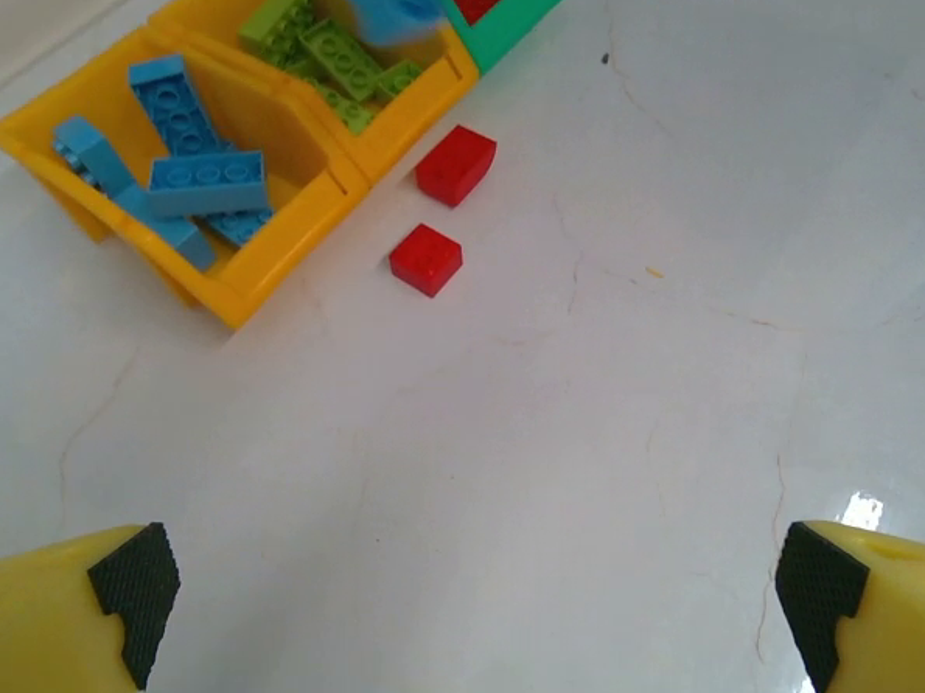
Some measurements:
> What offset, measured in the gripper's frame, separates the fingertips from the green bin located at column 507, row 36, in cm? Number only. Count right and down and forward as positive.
[2.9, -7.1, 41.3]
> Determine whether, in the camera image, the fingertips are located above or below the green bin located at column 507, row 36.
below
